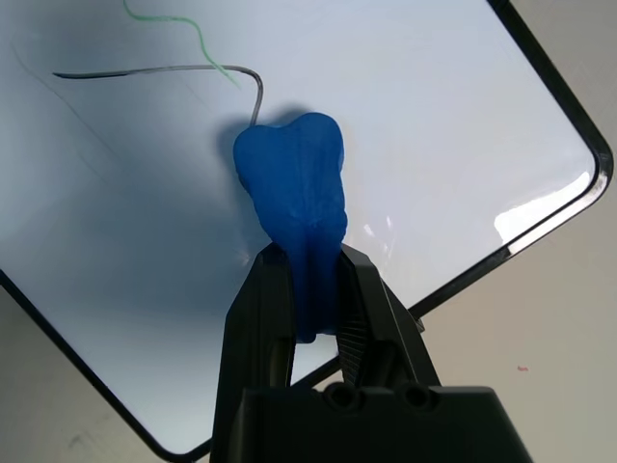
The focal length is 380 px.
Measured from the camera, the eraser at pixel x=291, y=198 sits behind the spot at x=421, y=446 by 6.5 centimetres.
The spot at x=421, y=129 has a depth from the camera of 16.2 centimetres.
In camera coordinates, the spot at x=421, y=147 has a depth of 16.3 centimetres.
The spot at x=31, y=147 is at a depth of 15.6 centimetres.
